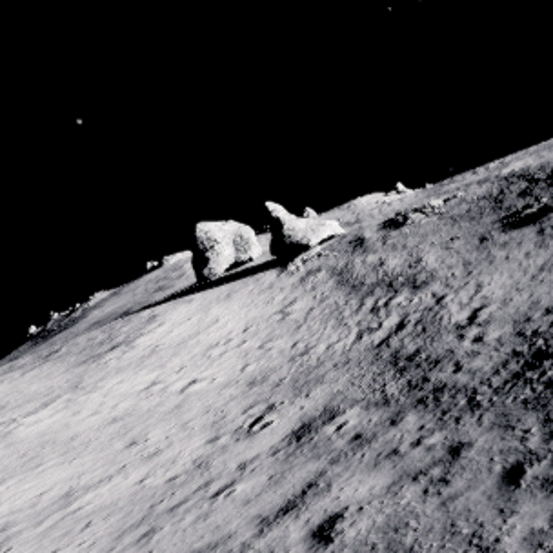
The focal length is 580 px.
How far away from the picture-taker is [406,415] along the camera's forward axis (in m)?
15.4

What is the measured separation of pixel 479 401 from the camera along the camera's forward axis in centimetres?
1391

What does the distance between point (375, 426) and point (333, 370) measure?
9.91 metres

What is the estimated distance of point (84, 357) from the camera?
149 feet

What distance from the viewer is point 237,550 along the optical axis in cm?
1089

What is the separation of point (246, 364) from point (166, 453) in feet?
36.0

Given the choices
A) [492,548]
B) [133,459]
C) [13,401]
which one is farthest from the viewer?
[13,401]

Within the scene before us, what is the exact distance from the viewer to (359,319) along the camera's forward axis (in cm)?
3285

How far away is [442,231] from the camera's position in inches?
1665

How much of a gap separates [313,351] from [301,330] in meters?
5.04

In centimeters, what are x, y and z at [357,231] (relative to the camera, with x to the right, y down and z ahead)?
(774, -440, 5440)

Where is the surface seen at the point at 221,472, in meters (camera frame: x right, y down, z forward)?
(-1.45, 5.22, 17.10)

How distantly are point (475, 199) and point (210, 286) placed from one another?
26.9 metres

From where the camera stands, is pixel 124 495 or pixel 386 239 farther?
pixel 386 239

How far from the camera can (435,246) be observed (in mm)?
39980

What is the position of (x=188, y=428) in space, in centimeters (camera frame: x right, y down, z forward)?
(-338, 579, 2438)

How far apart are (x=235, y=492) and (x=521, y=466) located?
7.43m

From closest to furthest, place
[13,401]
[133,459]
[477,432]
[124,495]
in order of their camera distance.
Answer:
[477,432], [124,495], [133,459], [13,401]

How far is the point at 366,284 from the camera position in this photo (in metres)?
38.8

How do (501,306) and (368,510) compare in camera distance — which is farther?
(501,306)

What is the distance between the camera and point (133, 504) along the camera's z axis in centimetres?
1676

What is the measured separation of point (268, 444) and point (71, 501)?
6.21 meters

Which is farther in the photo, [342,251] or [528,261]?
[342,251]
